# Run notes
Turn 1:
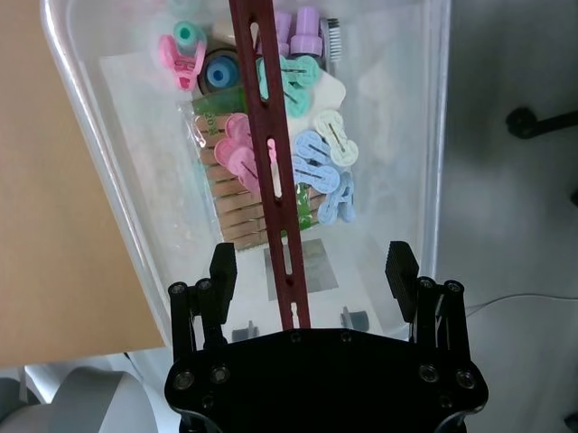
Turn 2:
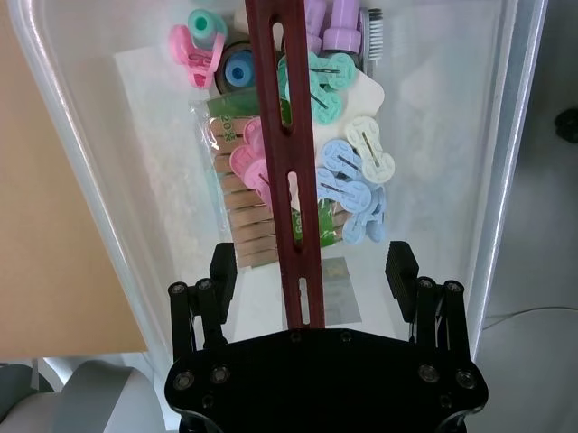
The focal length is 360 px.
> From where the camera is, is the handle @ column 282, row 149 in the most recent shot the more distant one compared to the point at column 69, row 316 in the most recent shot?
nope
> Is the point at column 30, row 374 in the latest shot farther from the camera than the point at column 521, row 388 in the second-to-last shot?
nope
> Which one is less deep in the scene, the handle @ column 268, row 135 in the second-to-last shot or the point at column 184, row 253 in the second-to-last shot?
the handle @ column 268, row 135 in the second-to-last shot
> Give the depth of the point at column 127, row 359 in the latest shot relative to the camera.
55.8 centimetres
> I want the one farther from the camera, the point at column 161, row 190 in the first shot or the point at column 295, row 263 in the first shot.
the point at column 161, row 190 in the first shot
